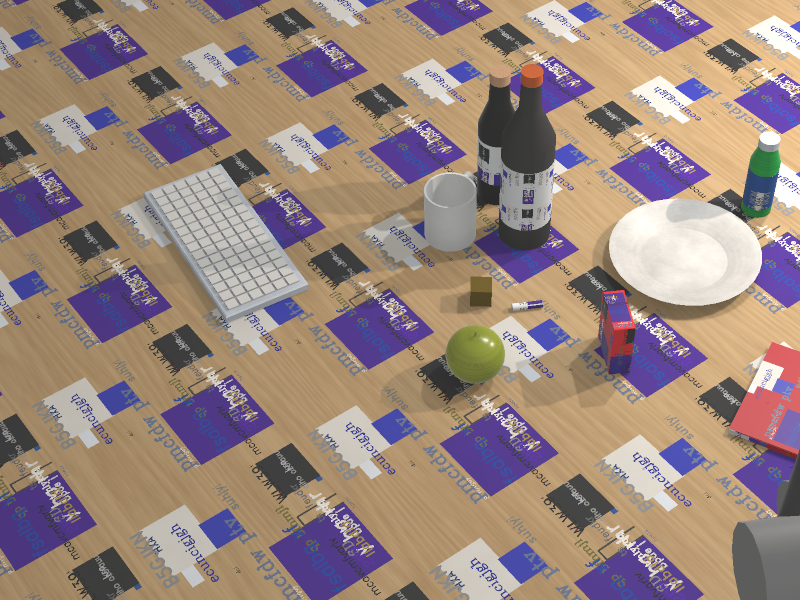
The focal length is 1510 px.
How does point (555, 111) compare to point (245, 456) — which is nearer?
point (245, 456)

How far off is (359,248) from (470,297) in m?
0.201

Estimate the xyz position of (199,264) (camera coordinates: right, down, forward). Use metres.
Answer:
(-0.291, -0.051, 2.191)

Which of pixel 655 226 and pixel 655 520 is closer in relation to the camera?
pixel 655 520

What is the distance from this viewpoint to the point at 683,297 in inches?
83.78

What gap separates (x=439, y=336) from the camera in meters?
2.107

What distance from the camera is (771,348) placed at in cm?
206.5

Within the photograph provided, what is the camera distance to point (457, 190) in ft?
7.312

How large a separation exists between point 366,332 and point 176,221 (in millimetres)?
357

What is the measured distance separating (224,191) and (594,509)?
2.551 ft

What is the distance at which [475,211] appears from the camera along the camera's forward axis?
2198mm

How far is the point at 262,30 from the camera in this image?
2.600 meters

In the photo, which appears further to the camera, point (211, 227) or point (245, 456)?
point (211, 227)

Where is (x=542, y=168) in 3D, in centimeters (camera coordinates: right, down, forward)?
(19.9, -18.3, 210.8)

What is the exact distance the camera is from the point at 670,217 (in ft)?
7.361

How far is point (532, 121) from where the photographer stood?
6.773 ft

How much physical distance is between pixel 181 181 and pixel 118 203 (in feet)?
0.333

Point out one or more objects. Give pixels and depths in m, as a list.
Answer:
- bottle (493, 134): 2.187 m
- mug (450, 211): 2.162 m
